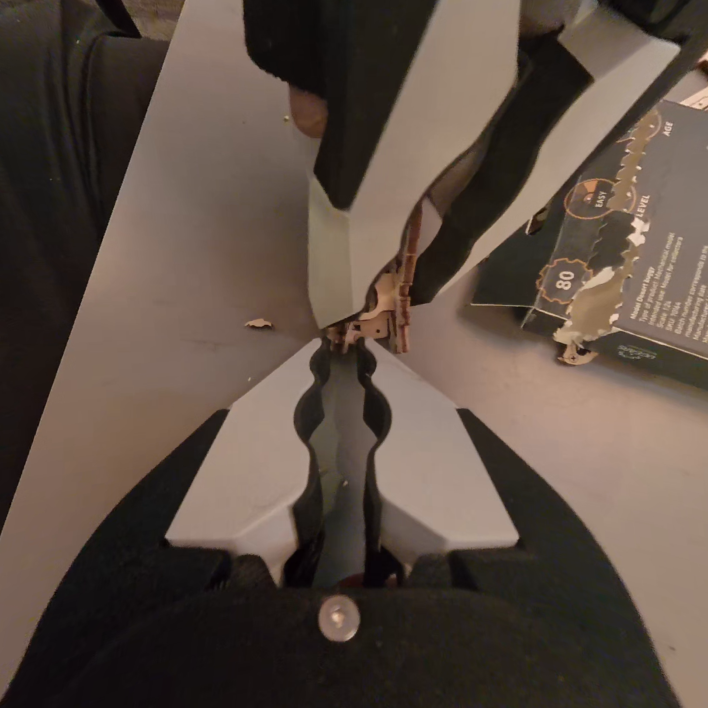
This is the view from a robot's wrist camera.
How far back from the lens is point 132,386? 0.159 meters.
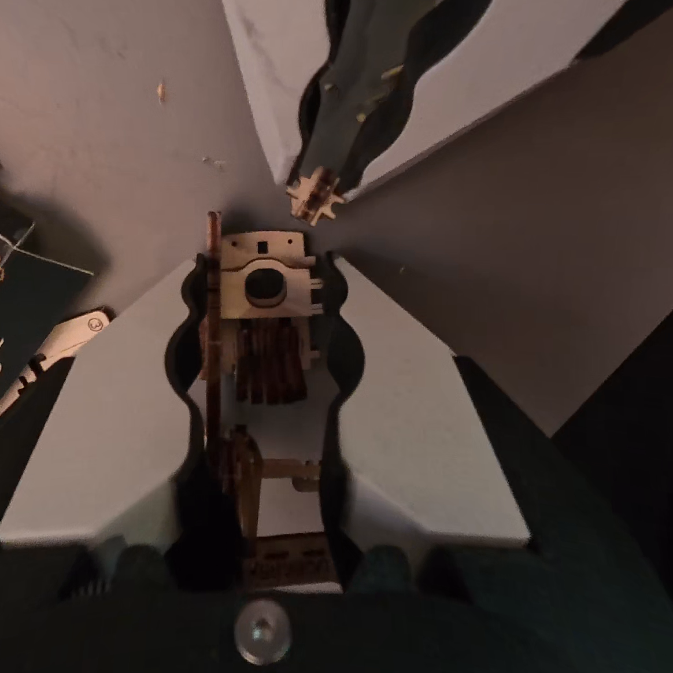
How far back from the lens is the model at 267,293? 0.145 meters.
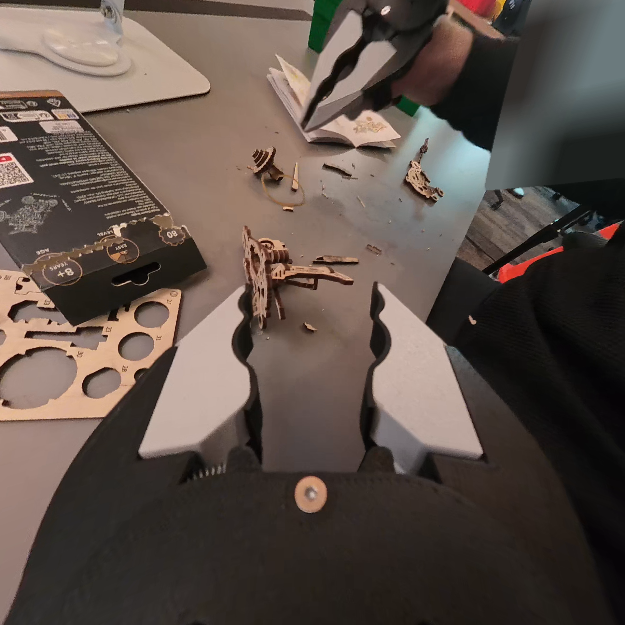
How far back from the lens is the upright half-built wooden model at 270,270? 0.181 meters.
